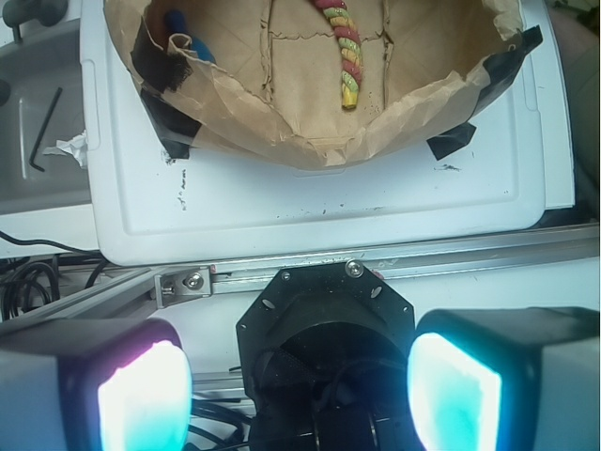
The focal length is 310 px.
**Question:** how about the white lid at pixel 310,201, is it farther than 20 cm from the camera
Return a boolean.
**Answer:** true

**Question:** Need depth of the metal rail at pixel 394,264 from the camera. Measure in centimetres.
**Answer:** 27.9 cm

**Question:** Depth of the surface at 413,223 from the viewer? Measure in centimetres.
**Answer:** 28.2 cm

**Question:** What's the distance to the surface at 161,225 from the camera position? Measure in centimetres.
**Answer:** 27.7 cm

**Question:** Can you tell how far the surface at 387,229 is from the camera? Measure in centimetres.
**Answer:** 28.1 cm

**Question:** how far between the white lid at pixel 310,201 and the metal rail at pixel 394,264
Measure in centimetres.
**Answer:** 9.5 cm

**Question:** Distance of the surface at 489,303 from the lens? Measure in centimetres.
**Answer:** 27.9 cm

